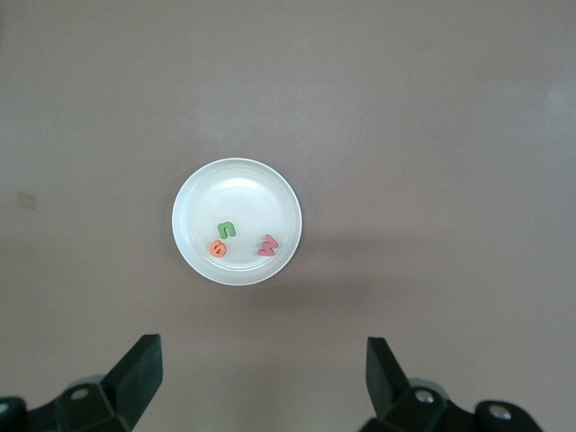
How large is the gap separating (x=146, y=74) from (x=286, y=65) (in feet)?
0.70

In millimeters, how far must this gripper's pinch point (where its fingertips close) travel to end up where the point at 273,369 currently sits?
472

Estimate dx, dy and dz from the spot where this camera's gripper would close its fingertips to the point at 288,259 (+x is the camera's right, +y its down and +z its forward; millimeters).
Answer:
(8, 6, 379)

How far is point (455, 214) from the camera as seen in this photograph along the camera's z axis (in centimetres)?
56.0

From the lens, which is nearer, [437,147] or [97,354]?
[437,147]

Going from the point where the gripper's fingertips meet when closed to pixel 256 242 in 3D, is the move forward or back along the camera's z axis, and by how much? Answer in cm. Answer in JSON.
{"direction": "forward", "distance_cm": 39.7}

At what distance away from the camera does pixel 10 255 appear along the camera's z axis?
0.56 meters

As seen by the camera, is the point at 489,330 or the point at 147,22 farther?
the point at 489,330

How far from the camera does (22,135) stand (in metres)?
0.54

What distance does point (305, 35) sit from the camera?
52.2 centimetres

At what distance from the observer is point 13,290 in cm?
56.9

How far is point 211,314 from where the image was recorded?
578 mm

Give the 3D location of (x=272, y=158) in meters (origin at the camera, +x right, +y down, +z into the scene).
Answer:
(-0.028, -0.092, 0.546)

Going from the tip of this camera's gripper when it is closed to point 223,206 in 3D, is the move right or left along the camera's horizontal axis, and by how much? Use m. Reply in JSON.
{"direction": "left", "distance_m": 0.095}

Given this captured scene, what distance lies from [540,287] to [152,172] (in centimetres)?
66.3

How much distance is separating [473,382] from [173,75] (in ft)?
2.32

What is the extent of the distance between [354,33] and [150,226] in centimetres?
43.5

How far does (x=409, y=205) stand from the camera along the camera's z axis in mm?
558

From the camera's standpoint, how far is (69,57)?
522 millimetres

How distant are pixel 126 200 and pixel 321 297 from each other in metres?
0.35

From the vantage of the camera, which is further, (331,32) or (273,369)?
(273,369)

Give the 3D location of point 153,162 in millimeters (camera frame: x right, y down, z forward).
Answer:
(-215, -86, 545)

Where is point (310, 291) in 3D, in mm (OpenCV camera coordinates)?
(34, 122, 575)

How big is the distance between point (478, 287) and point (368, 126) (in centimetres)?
32.3

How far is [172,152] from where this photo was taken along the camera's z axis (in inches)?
21.39
